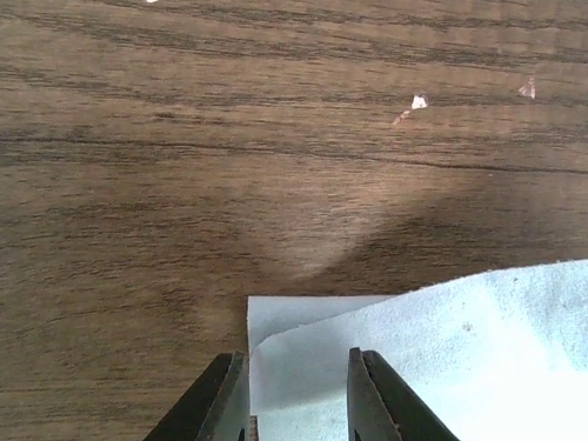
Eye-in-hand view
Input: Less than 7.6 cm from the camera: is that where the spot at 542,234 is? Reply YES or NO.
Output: NO.
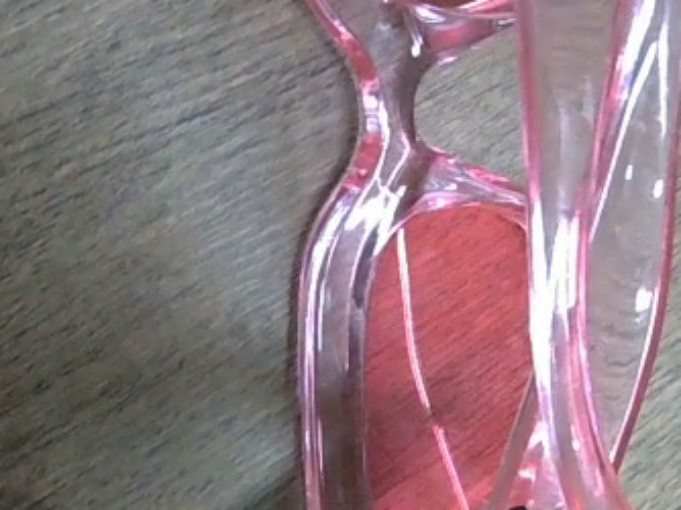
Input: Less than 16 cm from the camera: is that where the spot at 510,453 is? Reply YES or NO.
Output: YES.
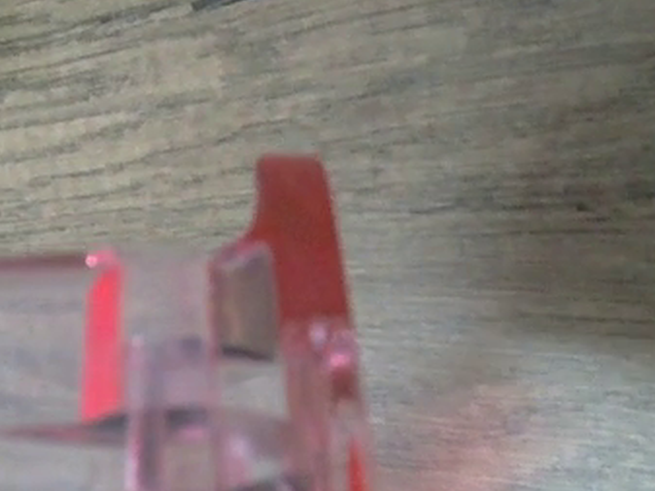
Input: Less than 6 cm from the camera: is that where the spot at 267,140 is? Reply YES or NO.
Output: NO.
